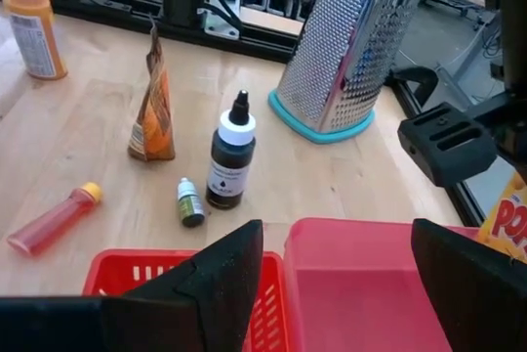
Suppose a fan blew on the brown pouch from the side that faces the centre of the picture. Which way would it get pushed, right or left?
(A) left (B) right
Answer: (A) left
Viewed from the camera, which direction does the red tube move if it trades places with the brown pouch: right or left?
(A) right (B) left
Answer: (A) right
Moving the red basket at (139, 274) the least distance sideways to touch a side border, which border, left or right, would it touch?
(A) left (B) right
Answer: (A) left
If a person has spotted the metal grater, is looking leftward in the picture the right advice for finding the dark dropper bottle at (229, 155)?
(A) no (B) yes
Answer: (B) yes
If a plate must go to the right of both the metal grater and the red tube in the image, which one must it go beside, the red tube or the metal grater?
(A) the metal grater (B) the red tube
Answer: (A) the metal grater
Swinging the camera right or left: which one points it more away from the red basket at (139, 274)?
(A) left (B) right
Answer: (B) right
